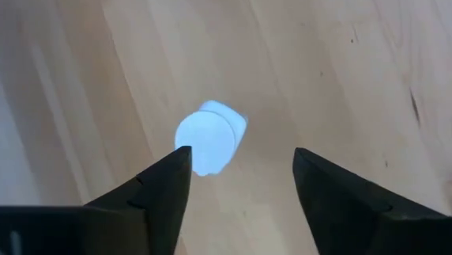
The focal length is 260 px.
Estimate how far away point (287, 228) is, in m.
0.239
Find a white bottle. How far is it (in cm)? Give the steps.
Location: (212, 129)
Endpoints: (182, 121), (234, 153)
Size in the image = √((234 − 182)² + (153 − 121)²) = 61 px
Physical size ≈ 3.8 cm
Depth = focal length × physical size ÷ size in the image = 260 × 3.8 ÷ 61 = 16.2 cm
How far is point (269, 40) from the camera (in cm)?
23.5
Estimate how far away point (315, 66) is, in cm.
23.0
